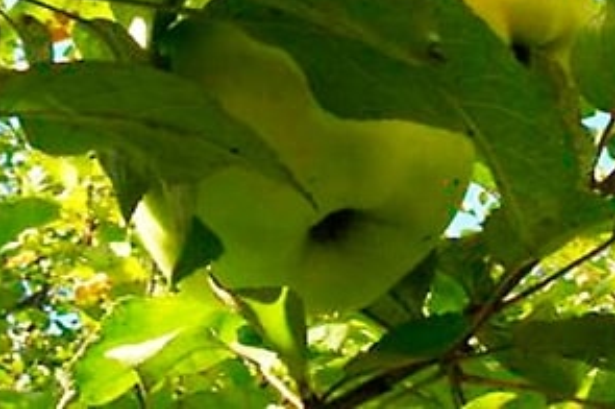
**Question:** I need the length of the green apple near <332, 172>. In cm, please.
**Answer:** 6.8cm.

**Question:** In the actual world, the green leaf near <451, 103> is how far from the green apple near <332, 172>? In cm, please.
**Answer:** 6.4cm.

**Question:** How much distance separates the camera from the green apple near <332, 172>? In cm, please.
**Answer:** 47.3cm.

